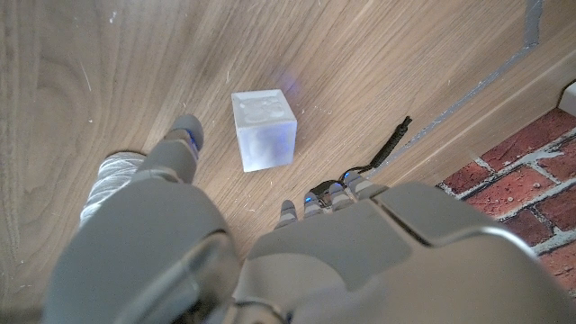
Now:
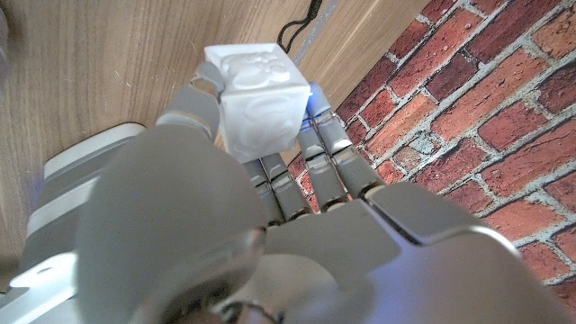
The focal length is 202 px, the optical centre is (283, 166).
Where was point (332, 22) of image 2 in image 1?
[392, 165]
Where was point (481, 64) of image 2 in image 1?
[557, 229]
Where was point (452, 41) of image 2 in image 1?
[518, 195]
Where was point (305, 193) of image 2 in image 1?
hidden
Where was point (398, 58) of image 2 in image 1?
[454, 193]
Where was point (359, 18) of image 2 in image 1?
[417, 162]
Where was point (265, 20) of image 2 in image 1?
[334, 166]
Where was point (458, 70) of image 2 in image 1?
[527, 227]
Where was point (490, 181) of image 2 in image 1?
out of view
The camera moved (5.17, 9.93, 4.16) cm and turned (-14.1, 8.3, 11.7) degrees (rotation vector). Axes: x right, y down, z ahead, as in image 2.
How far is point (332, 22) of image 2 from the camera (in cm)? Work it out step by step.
Match in image 1: (392, 165)
Lens distortion: small, but non-square pixels can throw off triangulation
Depth ~ 35.5 cm
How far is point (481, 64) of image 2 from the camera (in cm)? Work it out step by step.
Match in image 1: (557, 229)
Lens distortion: small, but non-square pixels can throw off triangulation
Depth ~ 42.0 cm
